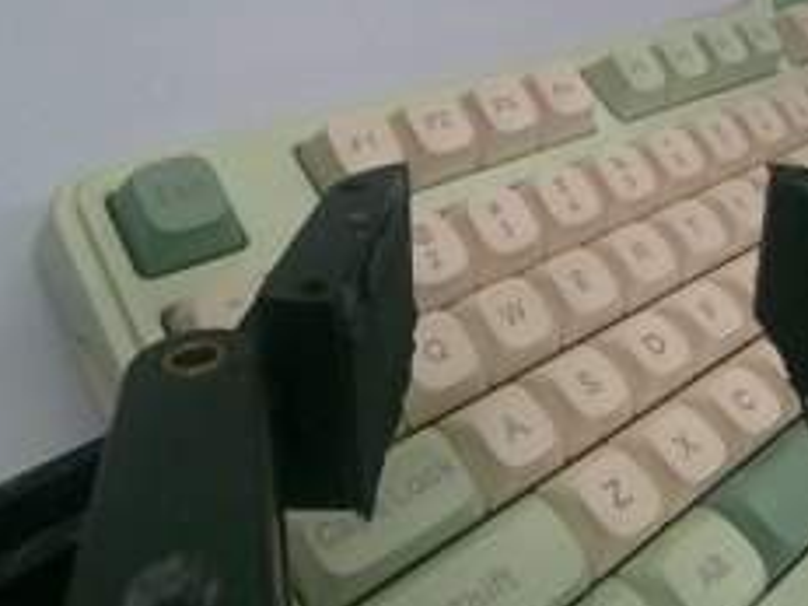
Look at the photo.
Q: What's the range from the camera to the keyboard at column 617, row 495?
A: 13.1 cm.
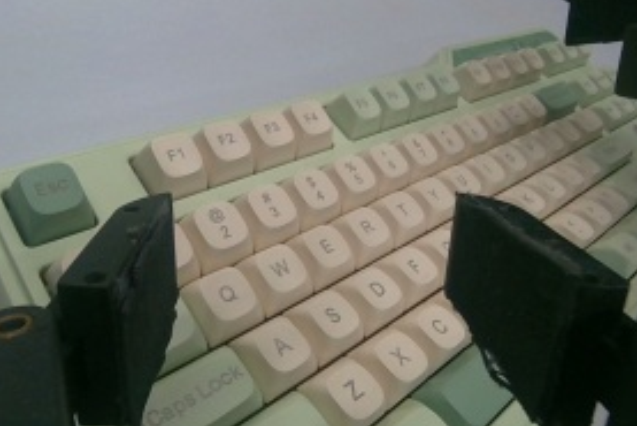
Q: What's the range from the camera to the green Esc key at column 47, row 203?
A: 12.7 cm.
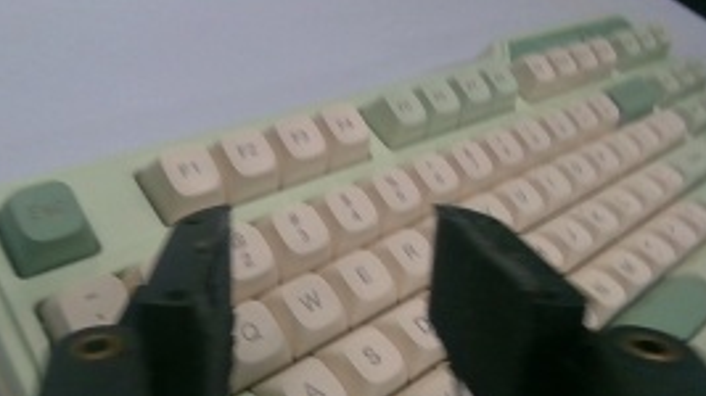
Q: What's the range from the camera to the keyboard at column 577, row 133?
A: 22.5 cm.
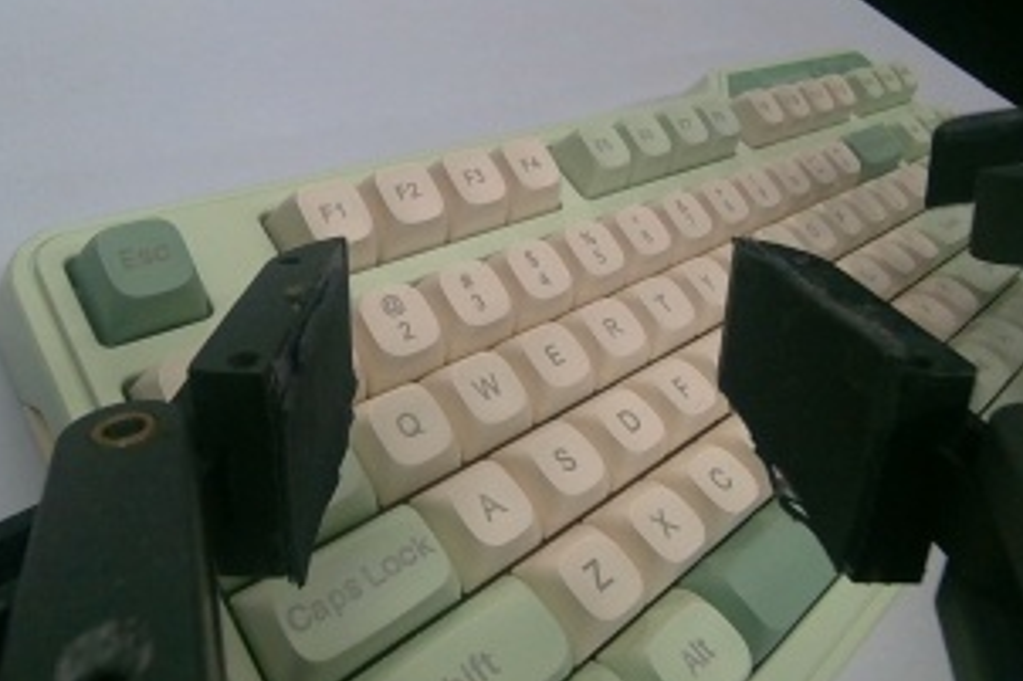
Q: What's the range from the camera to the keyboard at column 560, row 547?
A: 12.5 cm.
